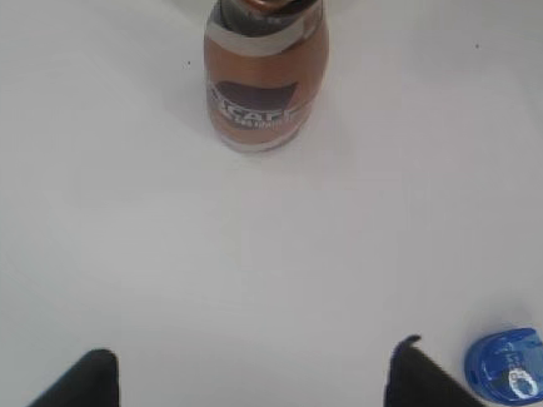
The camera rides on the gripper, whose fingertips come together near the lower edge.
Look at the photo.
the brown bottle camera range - 245 mm
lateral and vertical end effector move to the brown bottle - right: 5 mm, up: 49 mm
